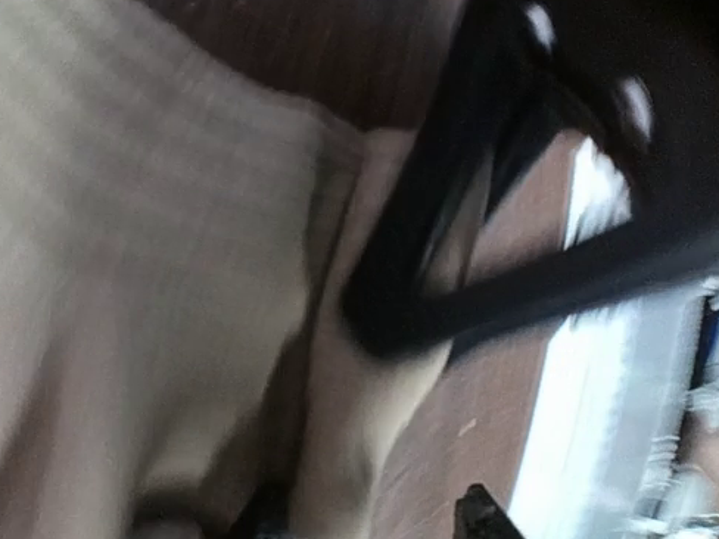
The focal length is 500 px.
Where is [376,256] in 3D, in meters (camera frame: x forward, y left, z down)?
(0.090, -0.003, -0.002)

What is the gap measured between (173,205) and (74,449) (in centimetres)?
4.3

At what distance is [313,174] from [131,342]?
0.151 feet

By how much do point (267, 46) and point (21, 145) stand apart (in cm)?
4.7

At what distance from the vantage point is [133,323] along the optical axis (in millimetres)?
72

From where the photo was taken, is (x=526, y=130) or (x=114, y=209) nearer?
(x=114, y=209)

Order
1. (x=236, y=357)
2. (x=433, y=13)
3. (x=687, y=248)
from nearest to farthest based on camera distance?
(x=687, y=248)
(x=236, y=357)
(x=433, y=13)

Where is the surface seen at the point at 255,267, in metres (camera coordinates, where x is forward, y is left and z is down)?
(0.087, 0.019, 0.000)

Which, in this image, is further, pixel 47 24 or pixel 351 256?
pixel 351 256

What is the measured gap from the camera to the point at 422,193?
85mm

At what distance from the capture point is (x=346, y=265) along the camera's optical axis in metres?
0.098

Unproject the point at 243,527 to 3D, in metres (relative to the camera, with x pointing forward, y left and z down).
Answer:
(0.076, 0.020, 0.044)

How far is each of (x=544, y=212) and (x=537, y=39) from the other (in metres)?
0.109

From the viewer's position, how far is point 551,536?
237mm

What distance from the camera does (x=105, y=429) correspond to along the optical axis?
0.070 m

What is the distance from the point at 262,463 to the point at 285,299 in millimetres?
34

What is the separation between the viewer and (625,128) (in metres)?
0.060

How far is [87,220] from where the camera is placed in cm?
6.5

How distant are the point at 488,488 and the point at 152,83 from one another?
170mm

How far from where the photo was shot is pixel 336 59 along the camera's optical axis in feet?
0.316

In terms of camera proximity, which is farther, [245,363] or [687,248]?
[245,363]

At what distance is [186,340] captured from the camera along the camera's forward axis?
3.12 inches

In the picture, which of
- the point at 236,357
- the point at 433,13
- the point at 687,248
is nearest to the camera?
the point at 687,248
